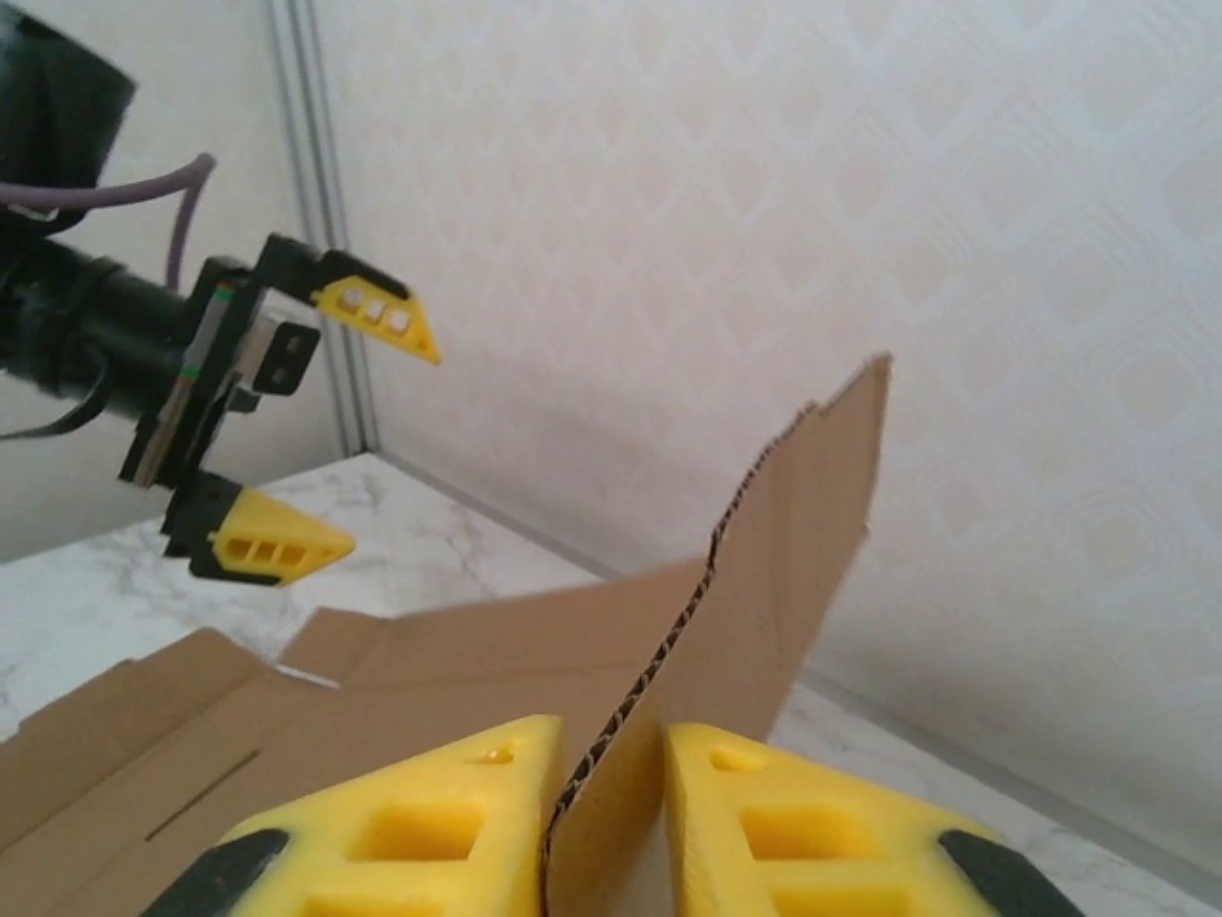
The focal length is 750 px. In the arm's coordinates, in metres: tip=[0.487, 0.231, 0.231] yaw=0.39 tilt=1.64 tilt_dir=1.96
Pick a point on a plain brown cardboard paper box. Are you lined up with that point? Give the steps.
Plain brown cardboard paper box: at (188, 740)
Spot straight below the gripper: (615, 755)
Error right in the image ≈ -0.222 m
Error up in the image ≈ 0.232 m
Image right, in the arm's axes = (cos(yaw), sin(yaw)) = (cos(0.39), sin(0.39)) = (0.925, 0.380)
Image up, in the arm's axes = (-sin(yaw), cos(yaw)) = (-0.380, 0.925)
Move = error right · image right + error up · image up = -0.222 · (0.925, 0.380) + 0.232 · (-0.380, 0.925) = (-0.294, 0.130) m
Goal = tip + move = (0.487, 0.231) + (-0.294, 0.130) = (0.193, 0.361) m
Length of the move = √((-0.294)² + 0.130²) = 0.321 m
Lined up (within 0.02 m)? 0.321 ≥ 0.02, so no
